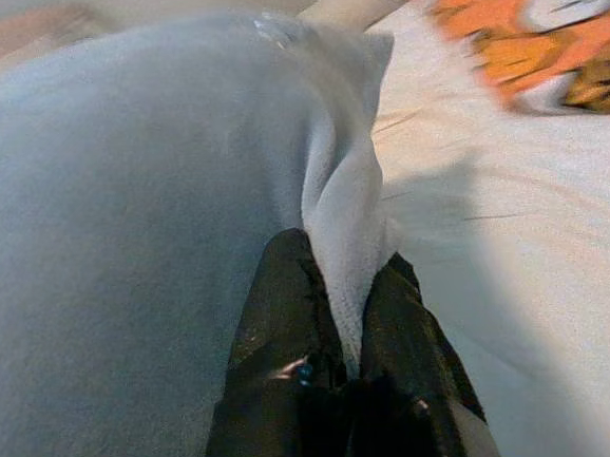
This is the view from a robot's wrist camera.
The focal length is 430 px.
Estimate how far the point at (336, 256) lies from the point at (274, 65) in the physical scene.
=> 95 mm
What's the distance between the point at (39, 246) and the point at (373, 383)?
=> 69 mm
How far from the camera would you say the point at (373, 383) is?
=> 62 mm
How far does the camera sit from the point at (336, 256)?
=> 75 mm
Depth of the point at (39, 246) from the viewer?
=> 84 mm
Camera-to-point at (207, 169) range?
=> 107 mm
Tell me the distance from the camera to the point at (274, 65).
=> 146 mm
